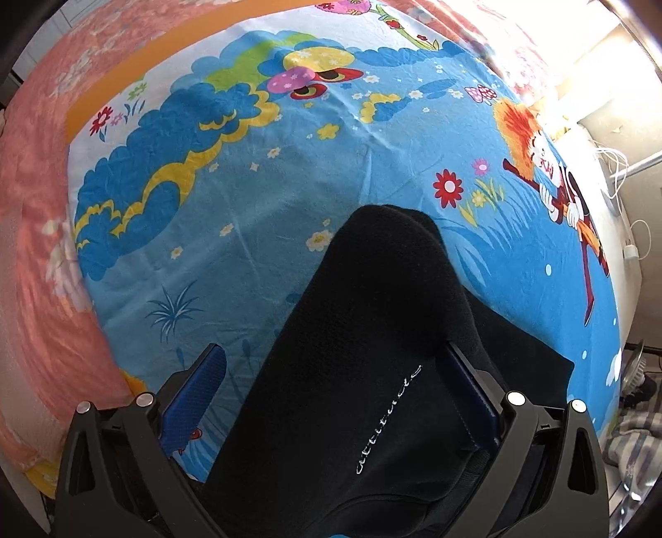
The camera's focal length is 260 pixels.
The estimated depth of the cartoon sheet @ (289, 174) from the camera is 203 mm.
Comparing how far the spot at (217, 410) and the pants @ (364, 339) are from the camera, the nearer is the pants @ (364, 339).
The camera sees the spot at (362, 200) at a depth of 200 mm.
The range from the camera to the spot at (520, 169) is 224 mm.
